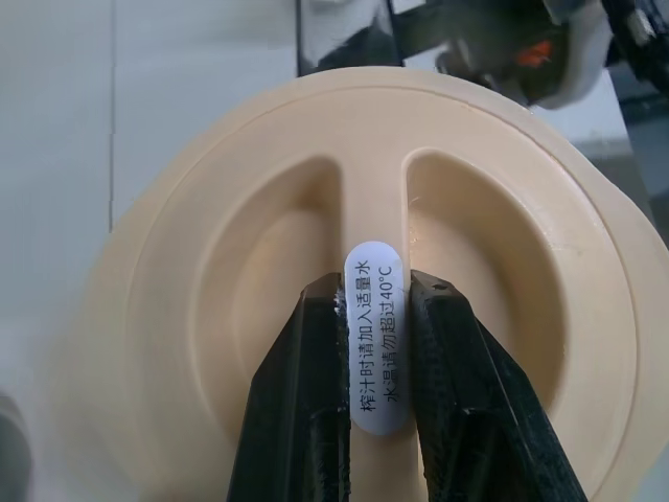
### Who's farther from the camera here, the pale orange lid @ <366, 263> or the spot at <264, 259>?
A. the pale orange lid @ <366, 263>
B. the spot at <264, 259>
B

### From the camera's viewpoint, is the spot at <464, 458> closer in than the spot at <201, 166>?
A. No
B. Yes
B

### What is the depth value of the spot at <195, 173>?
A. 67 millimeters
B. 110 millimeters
B

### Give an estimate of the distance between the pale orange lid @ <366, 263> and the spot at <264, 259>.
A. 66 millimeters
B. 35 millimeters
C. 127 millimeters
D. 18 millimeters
B

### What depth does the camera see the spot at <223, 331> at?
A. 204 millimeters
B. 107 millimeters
B

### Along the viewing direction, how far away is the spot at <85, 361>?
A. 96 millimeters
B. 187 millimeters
A

